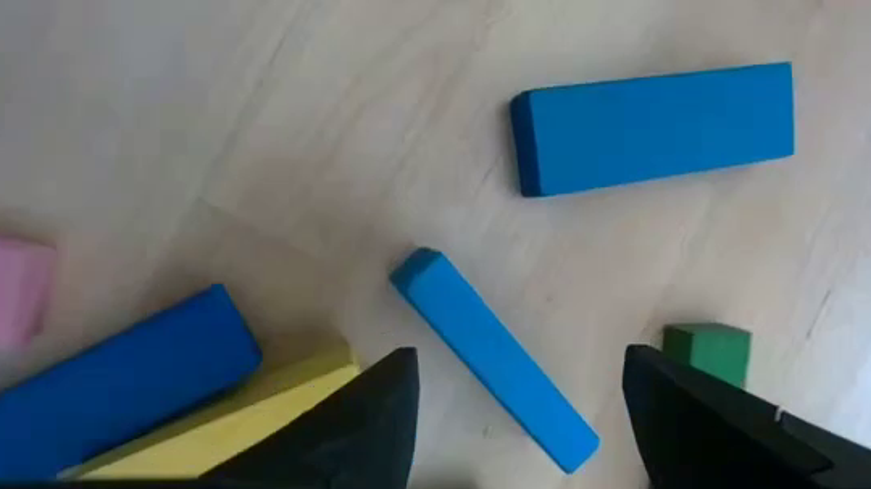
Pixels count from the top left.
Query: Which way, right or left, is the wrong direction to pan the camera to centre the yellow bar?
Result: right
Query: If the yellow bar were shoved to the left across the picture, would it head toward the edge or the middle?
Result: the edge
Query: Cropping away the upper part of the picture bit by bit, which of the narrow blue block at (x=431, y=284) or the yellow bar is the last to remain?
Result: the yellow bar
